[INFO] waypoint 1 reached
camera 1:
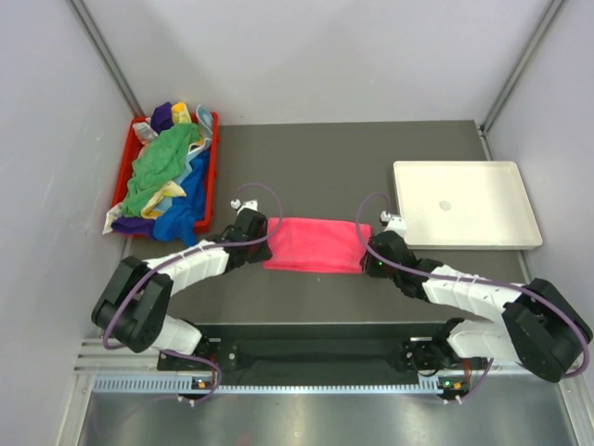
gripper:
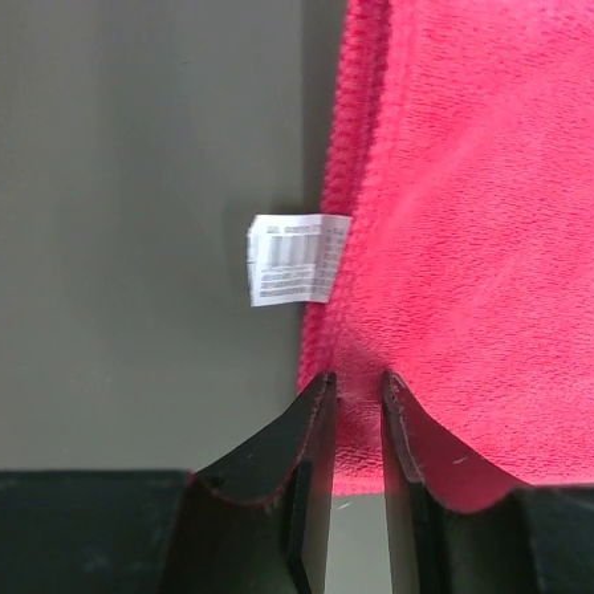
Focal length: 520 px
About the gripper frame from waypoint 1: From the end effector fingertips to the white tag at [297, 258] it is 4.1 cm.
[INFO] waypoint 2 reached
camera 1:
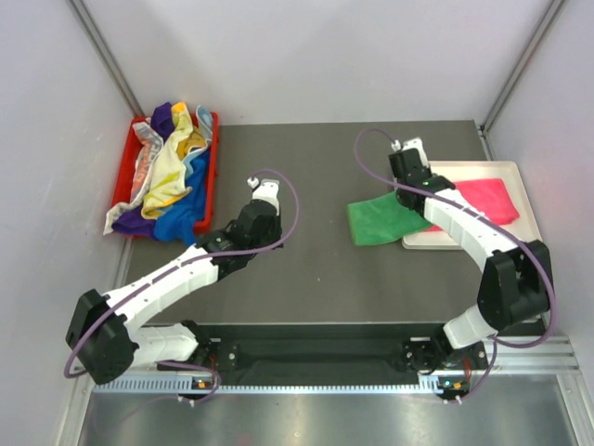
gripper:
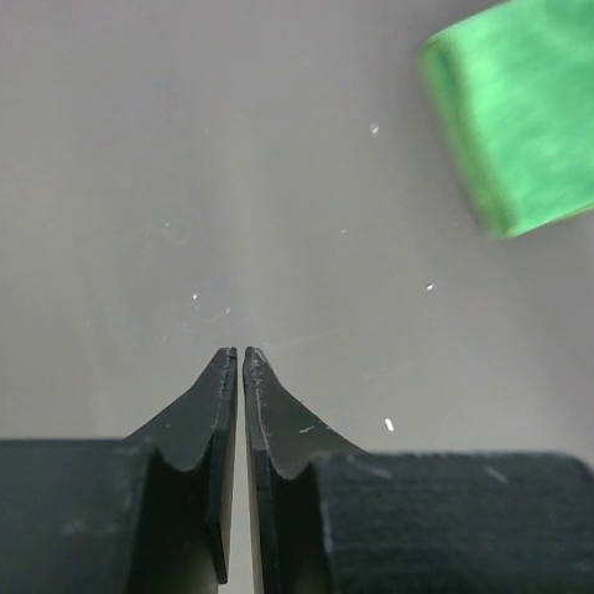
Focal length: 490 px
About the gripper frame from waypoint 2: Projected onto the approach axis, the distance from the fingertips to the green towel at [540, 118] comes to 19.5 cm.
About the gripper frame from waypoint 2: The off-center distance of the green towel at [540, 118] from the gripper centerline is 18.4 cm to the right.
